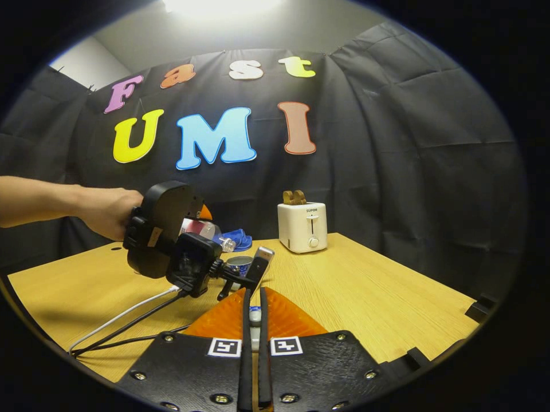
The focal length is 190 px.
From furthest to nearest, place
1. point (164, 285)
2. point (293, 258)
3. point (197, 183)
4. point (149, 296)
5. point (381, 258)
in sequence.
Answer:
point (197, 183) > point (293, 258) > point (381, 258) > point (164, 285) > point (149, 296)

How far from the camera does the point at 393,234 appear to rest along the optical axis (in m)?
0.634

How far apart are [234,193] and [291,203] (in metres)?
0.261

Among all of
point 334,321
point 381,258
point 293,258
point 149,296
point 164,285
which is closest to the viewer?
point 334,321

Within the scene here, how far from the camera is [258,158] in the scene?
2.458 feet

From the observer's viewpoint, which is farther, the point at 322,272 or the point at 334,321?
the point at 322,272

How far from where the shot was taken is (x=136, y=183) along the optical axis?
2.158 ft

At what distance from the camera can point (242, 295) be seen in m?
0.121

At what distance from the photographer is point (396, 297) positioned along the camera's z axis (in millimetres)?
222

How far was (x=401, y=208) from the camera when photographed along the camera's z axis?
0.608 metres

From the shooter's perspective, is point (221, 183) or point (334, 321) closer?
point (334, 321)

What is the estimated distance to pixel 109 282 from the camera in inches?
10.93

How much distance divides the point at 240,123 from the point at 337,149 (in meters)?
0.464

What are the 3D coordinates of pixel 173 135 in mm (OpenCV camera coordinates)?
(-452, -377, 690)

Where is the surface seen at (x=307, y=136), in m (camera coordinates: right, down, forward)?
(0.157, -0.363, 0.783)

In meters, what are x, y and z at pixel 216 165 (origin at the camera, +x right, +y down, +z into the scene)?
(-0.243, -0.197, 0.723)

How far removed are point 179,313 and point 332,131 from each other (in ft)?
3.115

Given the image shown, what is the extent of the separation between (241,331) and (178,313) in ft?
0.792

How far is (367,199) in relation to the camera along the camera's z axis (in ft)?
2.381

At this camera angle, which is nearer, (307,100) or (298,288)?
(298,288)

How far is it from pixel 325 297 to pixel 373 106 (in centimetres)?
92.1

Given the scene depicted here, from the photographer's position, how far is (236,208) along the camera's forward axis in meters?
0.748

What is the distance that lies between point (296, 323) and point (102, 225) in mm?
214
